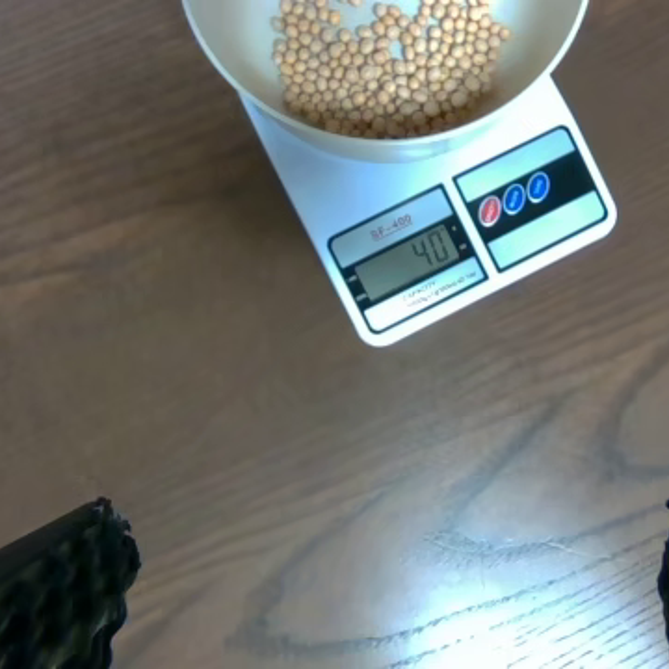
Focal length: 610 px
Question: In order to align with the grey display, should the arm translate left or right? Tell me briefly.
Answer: Right.

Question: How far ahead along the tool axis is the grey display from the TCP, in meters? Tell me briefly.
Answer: Still 0.23 m.

